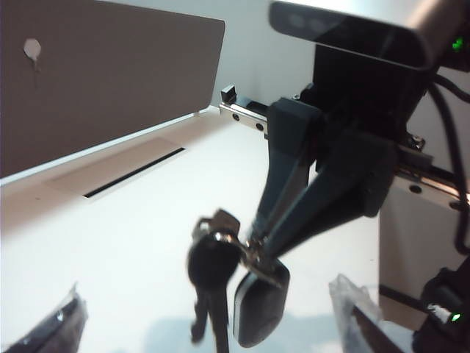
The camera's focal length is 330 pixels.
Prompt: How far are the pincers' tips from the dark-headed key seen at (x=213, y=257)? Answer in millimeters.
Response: 40 millimeters

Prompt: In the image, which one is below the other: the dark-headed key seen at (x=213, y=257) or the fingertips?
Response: the fingertips

